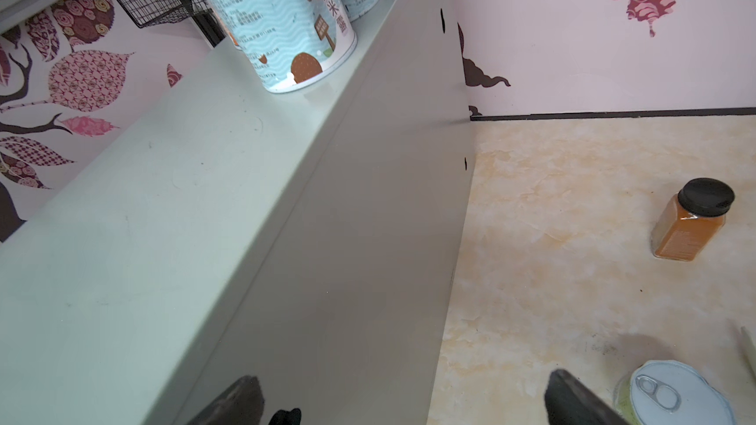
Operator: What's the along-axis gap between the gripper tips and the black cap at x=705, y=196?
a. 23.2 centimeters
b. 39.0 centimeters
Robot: a
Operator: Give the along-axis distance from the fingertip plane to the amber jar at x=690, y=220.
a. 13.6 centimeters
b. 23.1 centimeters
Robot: b
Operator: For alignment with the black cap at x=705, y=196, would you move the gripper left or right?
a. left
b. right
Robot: b
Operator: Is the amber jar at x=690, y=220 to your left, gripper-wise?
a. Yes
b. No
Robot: b
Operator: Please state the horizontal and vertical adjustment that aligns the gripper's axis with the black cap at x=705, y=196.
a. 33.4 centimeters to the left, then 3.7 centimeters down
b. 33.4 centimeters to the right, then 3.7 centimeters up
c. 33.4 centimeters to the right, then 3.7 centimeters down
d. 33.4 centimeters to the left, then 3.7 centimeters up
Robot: c
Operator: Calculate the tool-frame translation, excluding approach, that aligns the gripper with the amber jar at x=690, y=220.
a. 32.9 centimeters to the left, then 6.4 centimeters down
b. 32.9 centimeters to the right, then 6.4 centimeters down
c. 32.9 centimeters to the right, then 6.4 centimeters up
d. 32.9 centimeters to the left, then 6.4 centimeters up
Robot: b
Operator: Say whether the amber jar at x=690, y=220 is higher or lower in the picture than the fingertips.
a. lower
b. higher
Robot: b
